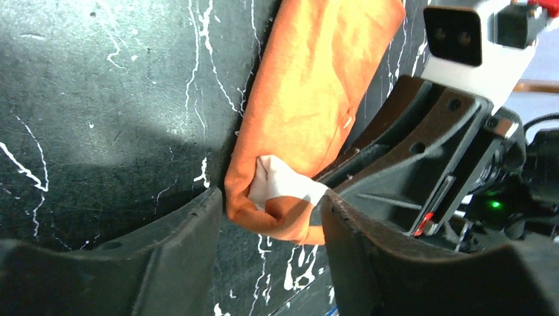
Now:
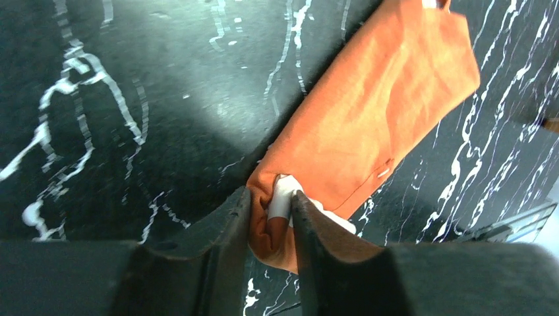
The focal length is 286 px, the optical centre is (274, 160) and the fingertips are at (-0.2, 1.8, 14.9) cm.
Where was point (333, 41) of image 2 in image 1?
[246, 41]
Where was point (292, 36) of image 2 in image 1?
[202, 41]
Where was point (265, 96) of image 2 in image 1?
[187, 109]
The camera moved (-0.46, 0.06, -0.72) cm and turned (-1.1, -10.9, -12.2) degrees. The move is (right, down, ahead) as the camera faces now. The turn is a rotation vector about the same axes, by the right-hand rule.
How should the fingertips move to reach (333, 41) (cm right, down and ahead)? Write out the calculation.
Same point in image 1: (246, 41)
Lens distortion: small
With the camera's turn undone = (246, 41) rotated by (1.1, 10.9, 12.2) degrees = (327, 36)
Parallax in x = 327 - 333 = -6 px, too small to triangulate
Depth by eye ~ 14.5 cm
Right of the camera = (x - centre x) * depth / focal length = (333 - 274) * 14.5 / 286 = 3.0 cm
Down from the camera = (y - centre y) * depth / focal length = (41 - 160) * 14.5 / 286 = -6.0 cm
Offset = (right, down, depth) - fingertips = (3.0, -6.0, 14.5) - (-0.2, 1.8, 14.9) = (3.2, -7.8, -0.4) cm
Between the fingers? no
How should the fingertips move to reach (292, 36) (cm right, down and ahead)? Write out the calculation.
Same point in image 1: (202, 41)
Lens distortion: small
With the camera's turn undone = (202, 41) rotated by (1.1, 10.9, 12.2) degrees = (284, 30)
Parallax in x = 284 - 292 = -8 px, too small to triangulate
Depth by eye ~ 13.2 cm
Right of the camera = (x - centre x) * depth / focal length = (292 - 274) * 13.2 / 286 = 0.8 cm
Down from the camera = (y - centre y) * depth / focal length = (36 - 160) * 13.2 / 286 = -5.7 cm
Offset = (right, down, depth) - fingertips = (0.8, -5.7, 13.2) - (-0.2, 1.8, 14.9) = (1.0, -7.5, -1.7) cm
Between the fingers? no
